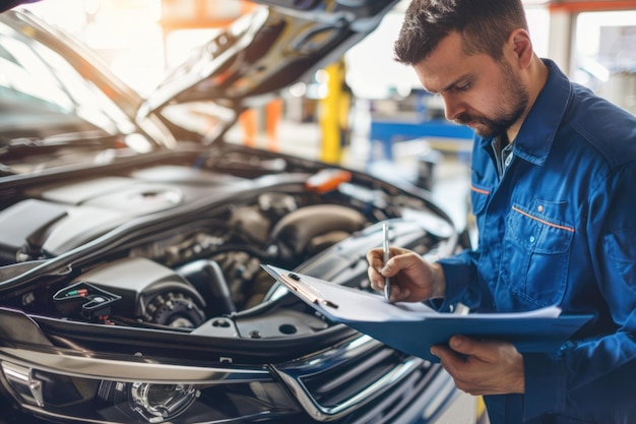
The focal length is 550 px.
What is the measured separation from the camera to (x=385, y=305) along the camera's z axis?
1034mm

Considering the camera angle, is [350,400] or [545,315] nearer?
[545,315]

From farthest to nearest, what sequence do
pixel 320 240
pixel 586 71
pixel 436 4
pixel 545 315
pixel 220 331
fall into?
pixel 586 71 > pixel 320 240 > pixel 220 331 > pixel 436 4 > pixel 545 315

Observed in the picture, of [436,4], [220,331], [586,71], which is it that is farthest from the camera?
[586,71]

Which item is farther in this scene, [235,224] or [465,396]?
[235,224]

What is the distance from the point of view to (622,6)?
587 centimetres

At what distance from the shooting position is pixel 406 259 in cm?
119

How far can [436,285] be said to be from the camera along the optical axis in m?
1.27

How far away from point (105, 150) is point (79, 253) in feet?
3.38

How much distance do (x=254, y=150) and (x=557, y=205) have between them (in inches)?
74.9

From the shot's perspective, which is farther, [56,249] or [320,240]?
[320,240]

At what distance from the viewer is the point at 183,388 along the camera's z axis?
1.08 m

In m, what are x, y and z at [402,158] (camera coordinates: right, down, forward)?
(1.32, -0.84, 8.54)

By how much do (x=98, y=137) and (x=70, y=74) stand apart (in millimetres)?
269

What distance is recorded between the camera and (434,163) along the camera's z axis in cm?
391

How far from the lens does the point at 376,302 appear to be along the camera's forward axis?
1051mm

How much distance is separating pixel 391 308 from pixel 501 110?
1.42 ft

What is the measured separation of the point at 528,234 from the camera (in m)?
1.09

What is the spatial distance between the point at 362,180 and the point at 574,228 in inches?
60.8

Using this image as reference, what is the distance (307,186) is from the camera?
2.24 meters

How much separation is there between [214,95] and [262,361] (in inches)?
64.6

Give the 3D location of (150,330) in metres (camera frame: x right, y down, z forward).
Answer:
(-0.33, 0.23, 1.07)

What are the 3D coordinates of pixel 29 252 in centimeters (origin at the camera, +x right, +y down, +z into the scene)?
(-74, 10, 141)
